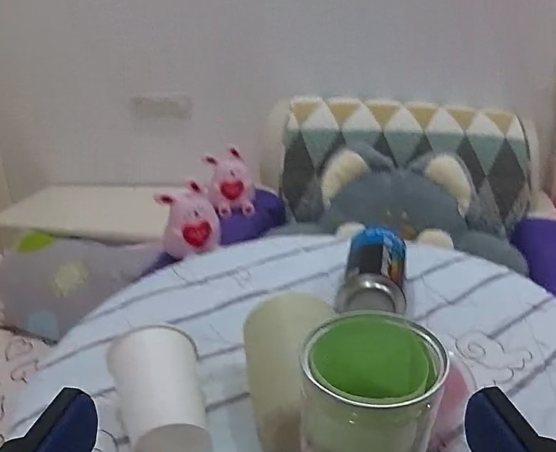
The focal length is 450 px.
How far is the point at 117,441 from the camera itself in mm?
297

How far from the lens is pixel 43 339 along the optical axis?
3.584ft

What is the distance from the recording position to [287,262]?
55.0cm

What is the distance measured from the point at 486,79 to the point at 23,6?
1.79 meters

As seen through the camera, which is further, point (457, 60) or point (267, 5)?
point (267, 5)

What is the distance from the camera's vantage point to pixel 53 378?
1.183 feet

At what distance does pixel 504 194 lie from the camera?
1.05 m

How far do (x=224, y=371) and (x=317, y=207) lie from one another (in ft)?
2.60

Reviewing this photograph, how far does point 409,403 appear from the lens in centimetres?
16.5

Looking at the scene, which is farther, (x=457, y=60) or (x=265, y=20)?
(x=265, y=20)

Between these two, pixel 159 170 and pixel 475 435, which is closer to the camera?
pixel 475 435

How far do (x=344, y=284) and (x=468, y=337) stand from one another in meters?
0.13

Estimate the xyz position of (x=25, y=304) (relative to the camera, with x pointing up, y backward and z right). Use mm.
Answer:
(-212, -1122, -723)

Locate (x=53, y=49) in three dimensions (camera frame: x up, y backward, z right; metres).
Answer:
(0.732, -1.556, -0.905)

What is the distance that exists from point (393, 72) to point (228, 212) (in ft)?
2.12

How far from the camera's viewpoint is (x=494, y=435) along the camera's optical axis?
0.09m

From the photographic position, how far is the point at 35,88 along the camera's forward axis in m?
1.66

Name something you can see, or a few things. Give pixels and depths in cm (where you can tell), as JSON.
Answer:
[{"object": "cream cup", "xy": [280, 366], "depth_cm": 29.6}, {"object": "clear jar", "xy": [371, 431]}]
